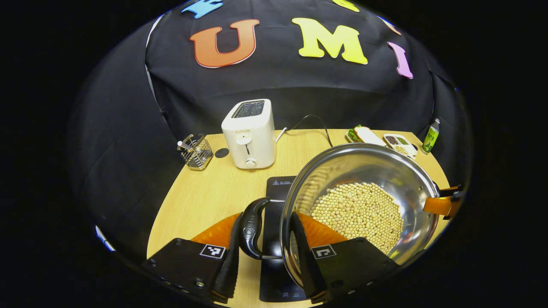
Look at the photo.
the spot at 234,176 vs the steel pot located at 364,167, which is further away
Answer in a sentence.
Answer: I think the spot at 234,176.
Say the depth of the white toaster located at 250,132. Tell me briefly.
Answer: 291 millimeters from the camera.
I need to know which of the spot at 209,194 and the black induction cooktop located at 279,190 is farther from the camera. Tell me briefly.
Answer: The spot at 209,194, by depth.
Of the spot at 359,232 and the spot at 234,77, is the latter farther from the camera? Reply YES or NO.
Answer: YES
